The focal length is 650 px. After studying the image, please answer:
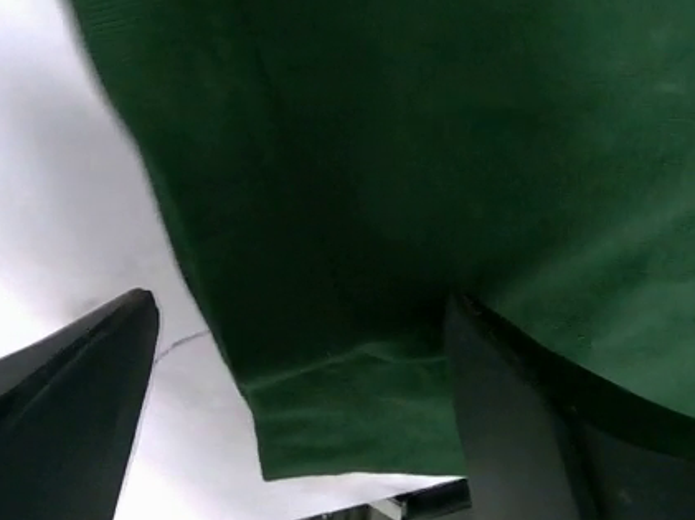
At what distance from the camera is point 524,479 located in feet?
0.298

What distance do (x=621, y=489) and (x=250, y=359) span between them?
0.094m

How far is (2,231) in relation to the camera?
0.147 meters

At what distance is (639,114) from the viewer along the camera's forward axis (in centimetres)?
11.0

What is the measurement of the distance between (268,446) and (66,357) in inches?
3.42

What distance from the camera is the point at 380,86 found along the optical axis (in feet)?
0.358

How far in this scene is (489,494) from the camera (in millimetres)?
109

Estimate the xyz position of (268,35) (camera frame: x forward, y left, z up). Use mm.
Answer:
(102, 13, 36)

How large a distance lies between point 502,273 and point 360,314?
0.101 feet

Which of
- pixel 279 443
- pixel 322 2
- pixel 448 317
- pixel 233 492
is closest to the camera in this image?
pixel 322 2

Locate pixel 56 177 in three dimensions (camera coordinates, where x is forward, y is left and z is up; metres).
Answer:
(0.134, 0.061, 0.017)

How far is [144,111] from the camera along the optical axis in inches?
4.18

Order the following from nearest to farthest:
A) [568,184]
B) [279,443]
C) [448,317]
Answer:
[568,184] < [448,317] < [279,443]

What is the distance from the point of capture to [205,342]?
6.74 inches

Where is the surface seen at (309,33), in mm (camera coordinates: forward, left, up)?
(102, 6, 36)

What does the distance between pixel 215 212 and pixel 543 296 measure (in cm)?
7.1

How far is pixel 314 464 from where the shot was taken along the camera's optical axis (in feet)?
0.606

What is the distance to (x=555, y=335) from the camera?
0.147 m

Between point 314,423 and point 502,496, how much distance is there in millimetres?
77

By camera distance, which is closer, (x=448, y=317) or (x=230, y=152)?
(x=230, y=152)

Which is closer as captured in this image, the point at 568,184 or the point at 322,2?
the point at 322,2

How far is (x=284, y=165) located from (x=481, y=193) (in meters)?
0.037

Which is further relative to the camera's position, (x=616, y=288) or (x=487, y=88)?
(x=616, y=288)
